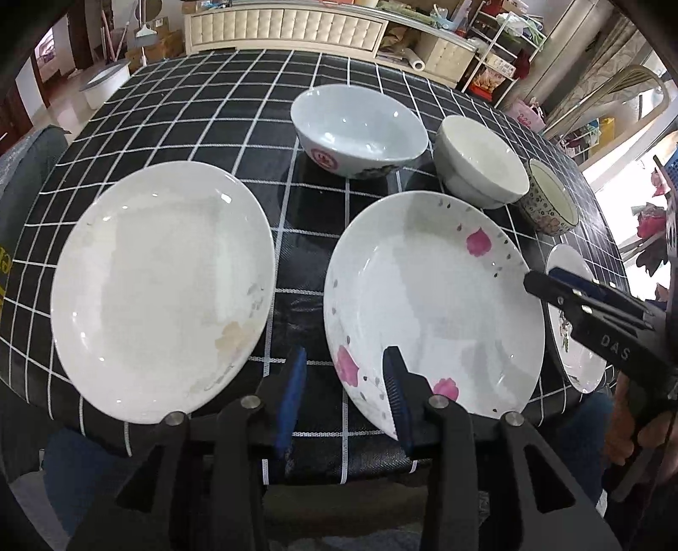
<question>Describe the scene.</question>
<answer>Several plates and bowls sit on a table covered with a black cloth with a white grid pattern. Dark gripper jaws reach in from the bottom, and another gripper held by a hand is on the right. A cluttered room with a pale cabinet and shelves is in the background.</answer>
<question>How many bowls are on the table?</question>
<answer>Three</answer>
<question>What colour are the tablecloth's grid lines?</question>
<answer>White</answer>
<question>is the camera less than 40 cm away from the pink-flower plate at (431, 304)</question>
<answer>yes</answer>
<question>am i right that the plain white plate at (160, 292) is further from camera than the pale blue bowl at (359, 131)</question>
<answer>no</answer>
